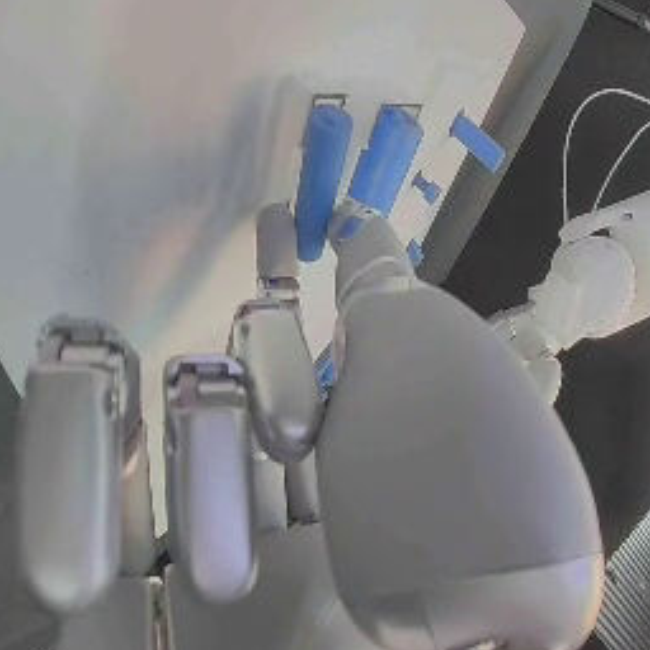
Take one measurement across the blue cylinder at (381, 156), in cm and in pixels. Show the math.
Real size ≈ 2.1 cm
Edge pixels: (365, 149), (407, 168)
Size in pixels = √((407 - 365)² + (168 - 149)²) = 46 px
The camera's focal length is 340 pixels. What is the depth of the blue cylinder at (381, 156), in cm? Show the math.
Depth = focal length × real size / size in pixels = 340 × 2.1 / 46 = 15.5 cm
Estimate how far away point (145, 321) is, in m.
0.123
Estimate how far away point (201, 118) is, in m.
0.094
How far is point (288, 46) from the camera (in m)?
0.101
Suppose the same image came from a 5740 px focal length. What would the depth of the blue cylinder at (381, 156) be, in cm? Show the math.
Depth = focal length × real size / size in pixels = 5740 × 2.1 / 46 = 262.0 cm
